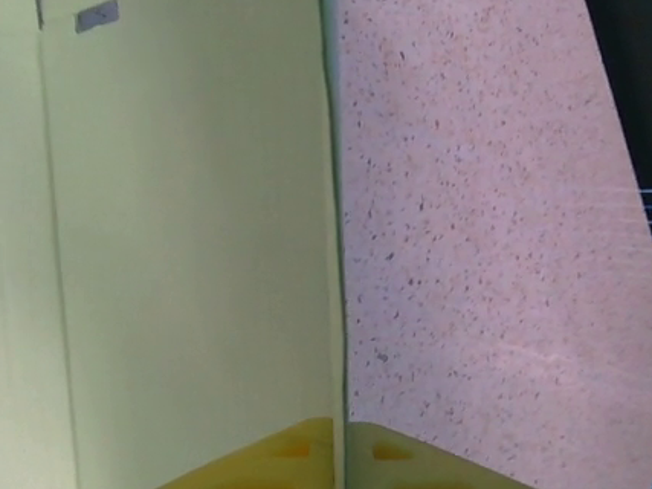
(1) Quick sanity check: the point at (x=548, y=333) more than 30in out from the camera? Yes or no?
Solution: No
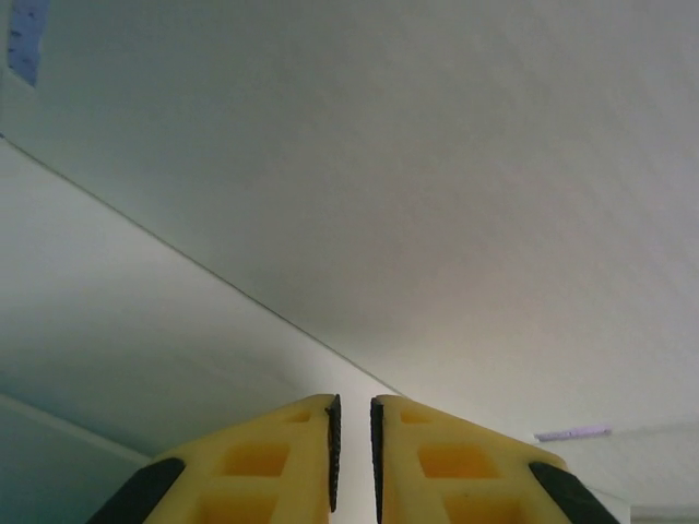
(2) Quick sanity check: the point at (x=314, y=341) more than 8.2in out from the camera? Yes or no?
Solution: No
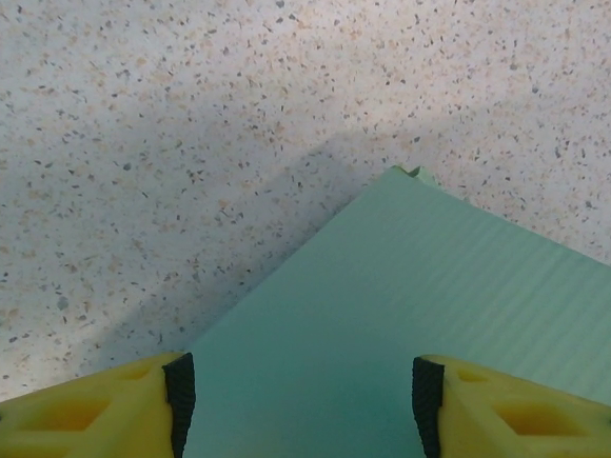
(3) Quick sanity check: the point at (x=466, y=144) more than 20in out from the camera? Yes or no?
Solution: No
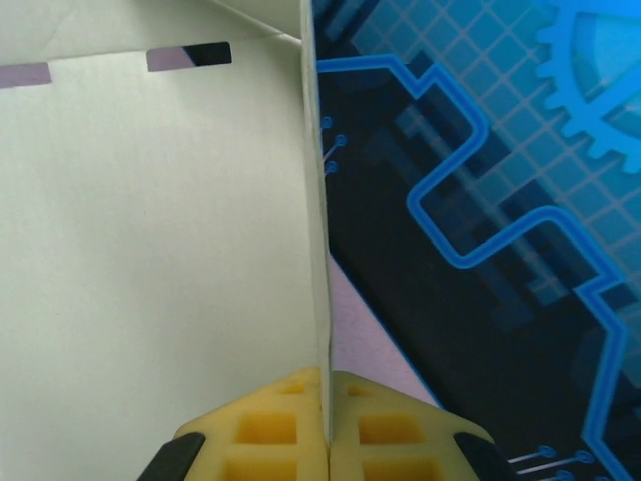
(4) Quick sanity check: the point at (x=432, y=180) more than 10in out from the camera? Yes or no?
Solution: Yes
